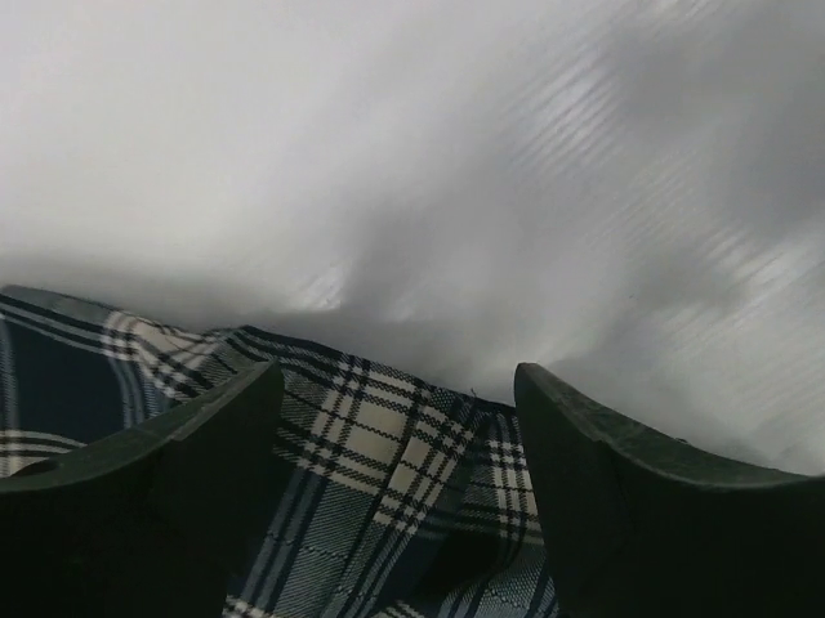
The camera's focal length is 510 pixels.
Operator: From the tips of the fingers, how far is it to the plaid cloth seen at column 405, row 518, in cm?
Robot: Around 4.9 cm, I'd say.
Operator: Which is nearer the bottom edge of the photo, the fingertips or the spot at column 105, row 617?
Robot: The spot at column 105, row 617 is closer to the bottom edge than the fingertips.
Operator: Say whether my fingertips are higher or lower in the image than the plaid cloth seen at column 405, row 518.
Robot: In the image, the fingertips appear higher than the plaid cloth seen at column 405, row 518.
